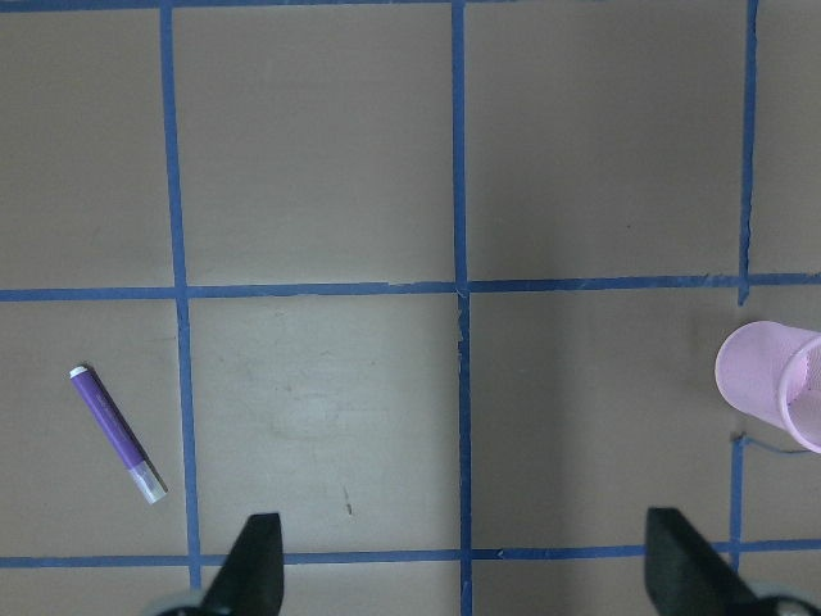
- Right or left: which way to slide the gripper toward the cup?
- right
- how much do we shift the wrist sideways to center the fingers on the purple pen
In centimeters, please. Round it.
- left by 27 cm
